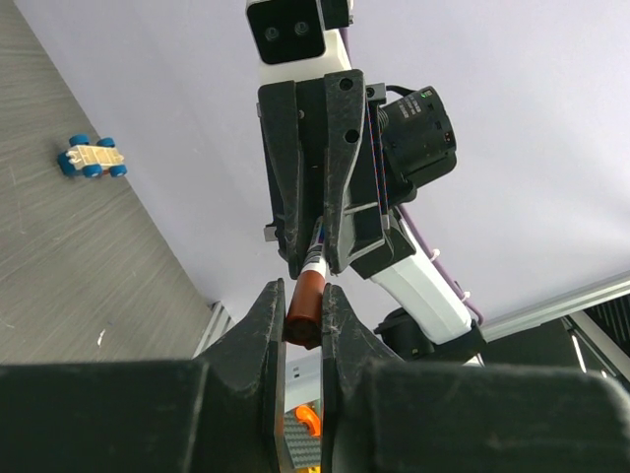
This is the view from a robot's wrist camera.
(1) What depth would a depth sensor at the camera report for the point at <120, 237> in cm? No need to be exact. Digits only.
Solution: 70
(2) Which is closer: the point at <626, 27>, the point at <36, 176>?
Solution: point at <36, 176>
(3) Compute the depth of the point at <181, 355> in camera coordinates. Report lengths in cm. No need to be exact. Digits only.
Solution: 72
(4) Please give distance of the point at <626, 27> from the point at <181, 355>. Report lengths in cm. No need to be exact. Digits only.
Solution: 91
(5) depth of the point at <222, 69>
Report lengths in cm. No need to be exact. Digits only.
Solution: 74
